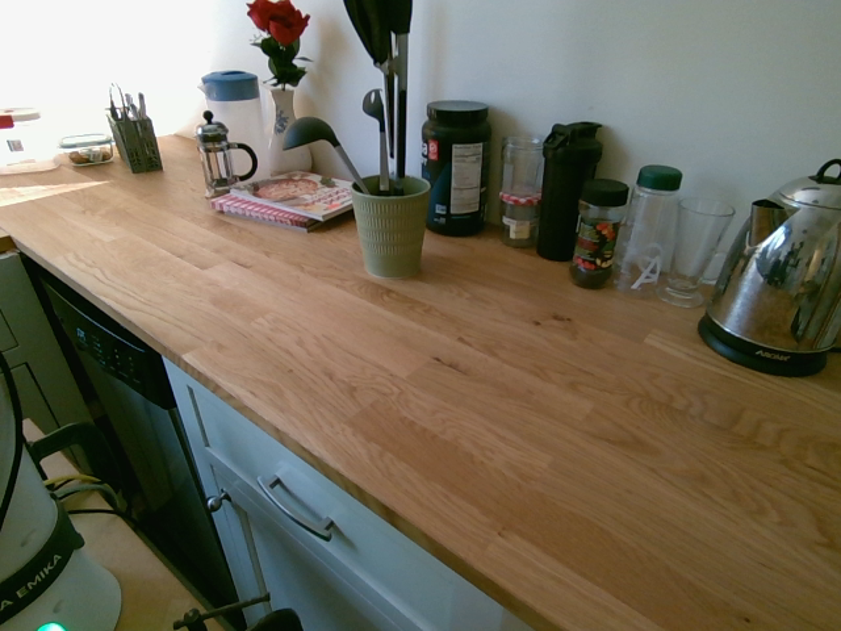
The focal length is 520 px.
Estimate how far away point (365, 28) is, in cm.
66.3
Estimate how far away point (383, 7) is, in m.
0.64
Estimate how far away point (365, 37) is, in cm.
67.5
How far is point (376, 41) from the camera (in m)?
0.67
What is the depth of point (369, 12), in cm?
64.1
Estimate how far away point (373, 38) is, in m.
0.67
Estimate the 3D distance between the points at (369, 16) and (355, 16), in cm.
2.4
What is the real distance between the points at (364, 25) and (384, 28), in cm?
2.5
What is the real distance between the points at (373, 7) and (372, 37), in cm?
4.1
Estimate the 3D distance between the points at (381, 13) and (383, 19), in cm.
0.8
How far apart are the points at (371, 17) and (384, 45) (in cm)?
4.1
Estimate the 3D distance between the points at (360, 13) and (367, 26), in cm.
1.7
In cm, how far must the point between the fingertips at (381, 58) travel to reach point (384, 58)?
1.1
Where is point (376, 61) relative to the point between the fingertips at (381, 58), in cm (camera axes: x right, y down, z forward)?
-0.7, 0.6, -0.6
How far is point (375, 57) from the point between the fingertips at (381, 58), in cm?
1.4
